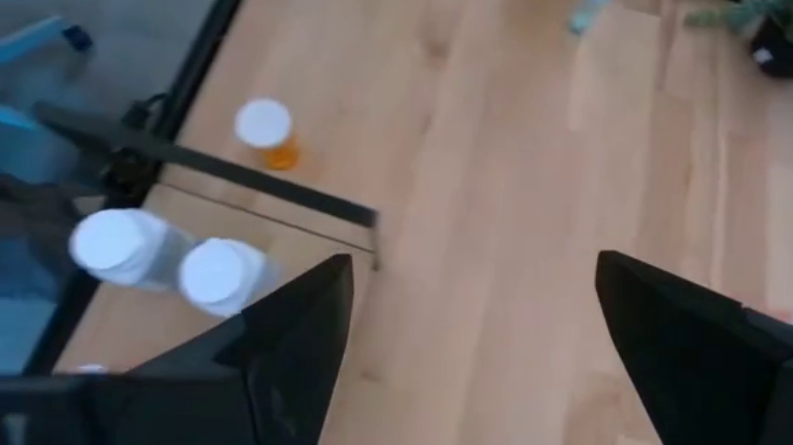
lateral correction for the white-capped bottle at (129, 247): left
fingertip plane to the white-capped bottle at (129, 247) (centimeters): 15.4
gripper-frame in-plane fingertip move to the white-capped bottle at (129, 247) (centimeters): 20.5 to the left; 7.3 down
